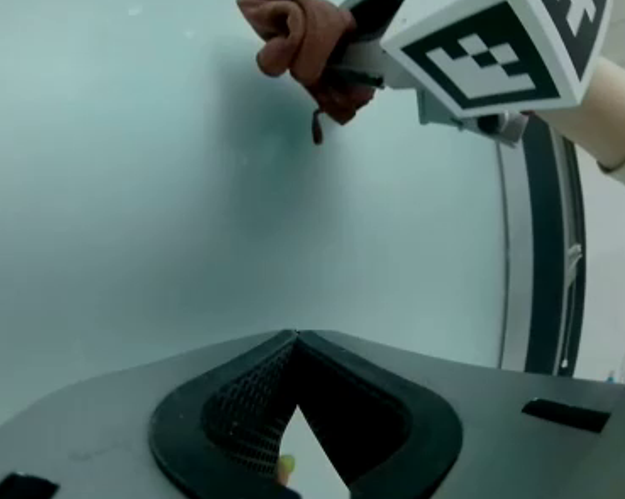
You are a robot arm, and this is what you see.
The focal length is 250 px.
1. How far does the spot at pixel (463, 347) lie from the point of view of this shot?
39.5 cm
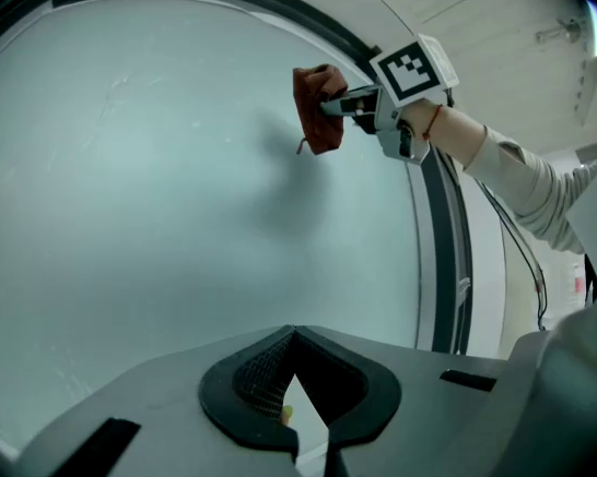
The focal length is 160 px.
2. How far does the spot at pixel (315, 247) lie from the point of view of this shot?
25.3 cm
